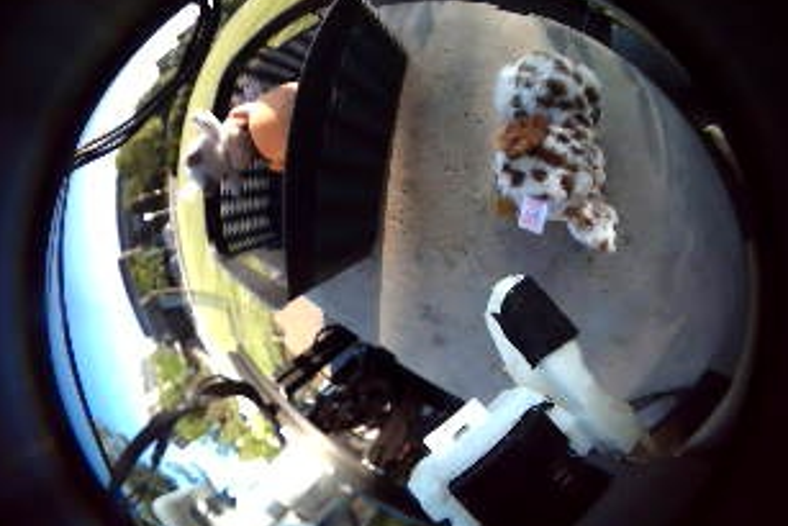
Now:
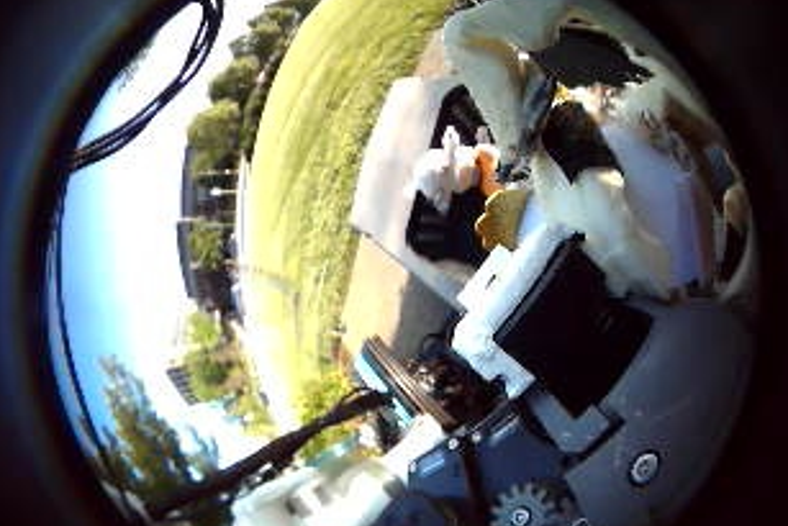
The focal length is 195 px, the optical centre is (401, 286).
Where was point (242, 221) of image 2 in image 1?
[179, 241]
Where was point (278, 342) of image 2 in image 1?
hidden
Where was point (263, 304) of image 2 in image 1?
[212, 325]
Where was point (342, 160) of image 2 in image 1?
hidden
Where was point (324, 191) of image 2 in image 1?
hidden
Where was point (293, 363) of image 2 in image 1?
hidden
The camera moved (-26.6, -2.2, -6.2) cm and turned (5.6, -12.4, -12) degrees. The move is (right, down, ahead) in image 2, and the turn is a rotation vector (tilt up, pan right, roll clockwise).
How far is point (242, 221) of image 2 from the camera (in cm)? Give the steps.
In image 1: (179, 241)
Lens distortion: too large to triangulate
Depth ≈ 440.5 cm
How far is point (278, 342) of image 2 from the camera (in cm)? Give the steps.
In image 1: hidden, so can't triangulate
Depth ≈ 374.5 cm
